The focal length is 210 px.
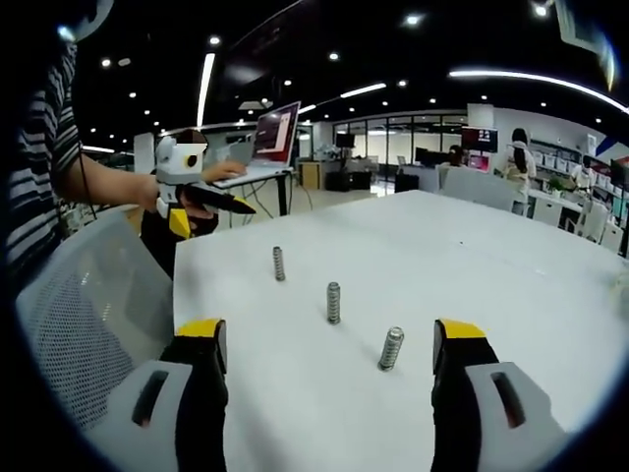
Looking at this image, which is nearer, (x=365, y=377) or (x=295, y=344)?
(x=365, y=377)

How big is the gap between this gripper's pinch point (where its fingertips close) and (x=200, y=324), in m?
0.08

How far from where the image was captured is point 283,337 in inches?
8.72

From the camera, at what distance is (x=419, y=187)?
4207 millimetres

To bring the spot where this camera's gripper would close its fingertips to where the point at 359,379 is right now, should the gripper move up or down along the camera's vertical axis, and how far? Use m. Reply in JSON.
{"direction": "down", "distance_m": 0.081}

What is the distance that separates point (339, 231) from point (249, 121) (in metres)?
5.72

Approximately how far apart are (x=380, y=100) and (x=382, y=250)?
572.0 centimetres

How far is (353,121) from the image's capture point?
17.218ft

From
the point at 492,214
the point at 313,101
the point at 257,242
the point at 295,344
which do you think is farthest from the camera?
the point at 313,101

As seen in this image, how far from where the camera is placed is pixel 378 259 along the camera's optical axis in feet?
1.32

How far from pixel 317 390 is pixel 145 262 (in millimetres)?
347

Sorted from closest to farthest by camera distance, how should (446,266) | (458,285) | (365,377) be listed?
1. (365,377)
2. (458,285)
3. (446,266)

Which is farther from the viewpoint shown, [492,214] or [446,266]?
[492,214]

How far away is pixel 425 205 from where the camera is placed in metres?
0.84

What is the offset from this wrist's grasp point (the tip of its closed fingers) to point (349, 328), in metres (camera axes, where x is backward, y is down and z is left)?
(-0.108, 0.056, -0.027)

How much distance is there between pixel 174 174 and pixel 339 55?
3910mm

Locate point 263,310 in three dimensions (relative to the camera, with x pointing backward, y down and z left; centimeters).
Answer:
(-26.8, 10.8, 8.3)

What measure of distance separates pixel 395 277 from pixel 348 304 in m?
0.10

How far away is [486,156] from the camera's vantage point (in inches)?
94.84

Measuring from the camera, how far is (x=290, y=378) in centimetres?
16.8

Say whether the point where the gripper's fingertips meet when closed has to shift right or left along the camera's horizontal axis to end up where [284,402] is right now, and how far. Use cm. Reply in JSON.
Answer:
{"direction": "left", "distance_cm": 4.0}

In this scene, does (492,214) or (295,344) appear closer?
(295,344)

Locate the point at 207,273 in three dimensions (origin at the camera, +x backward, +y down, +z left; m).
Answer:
(-0.355, 0.081, 0.226)

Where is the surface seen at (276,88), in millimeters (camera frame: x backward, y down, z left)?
(-763, -657, 214)

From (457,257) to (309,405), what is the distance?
0.40 m

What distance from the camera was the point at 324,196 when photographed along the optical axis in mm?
4474

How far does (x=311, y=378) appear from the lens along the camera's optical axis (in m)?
0.17
